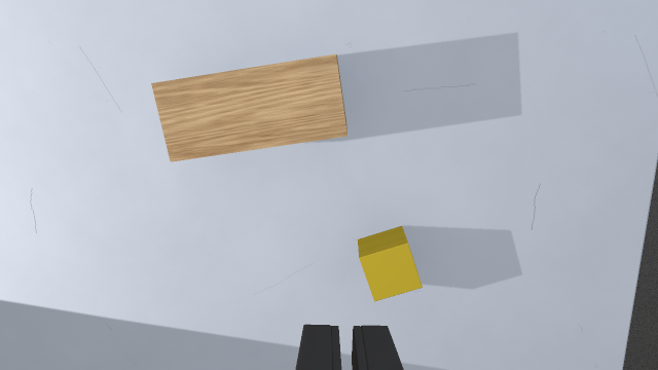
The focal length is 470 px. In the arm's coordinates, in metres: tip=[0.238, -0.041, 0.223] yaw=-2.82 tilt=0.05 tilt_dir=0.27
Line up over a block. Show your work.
Block: pixel (252, 108)
Where the gripper would land: (344, 207)
Gap right in the image ≈ -0.047 m
Gap up in the image ≈ 0.063 m
Image right, in the arm's axes = (cos(yaw), sin(yaw)) = (cos(-2.82), sin(-2.82)) = (-0.949, -0.316)
Image up, in the arm's axes = (-sin(yaw), cos(yaw)) = (0.316, -0.949)
Move = gap right * image right + gap up * image up = -0.047 * (-0.949, -0.316) + 0.063 * (0.316, -0.949) = (0.065, -0.045) m
New position = tip + move = (0.238, -0.041) + (0.065, -0.045) = (0.303, -0.086) m
Length of the move = sqrt(0.065^2 + (-0.045)^2) = 0.079 m
Lined up to begin with (within 0.02 m)? 0.079 >= 0.02, so no
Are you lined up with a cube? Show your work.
Cube: pixel (388, 263)
Where the gripper would land: (344, 207)
Gap right in the image ≈ 0.026 m
Gap up in the image ≈ -0.022 m
Image right, in the arm's axes = (cos(yaw), sin(yaw)) = (cos(-2.82), sin(-2.82)) = (-0.949, -0.316)
Image up, in the arm's axes = (-sin(yaw), cos(yaw)) = (0.316, -0.949)
Move = gap right * image right + gap up * image up = 0.026 * (-0.949, -0.316) + (-0.022) * (0.316, -0.949) = (-0.032, 0.013) m
New position = tip + move = (0.238, -0.041) + (-0.032, 0.013) = (0.206, -0.028) m
Length of the move = sqrt((-0.032)^2 + 0.013^2) = 0.035 m
Lined up (within 0.02 m)? 0.035 >= 0.02, so no
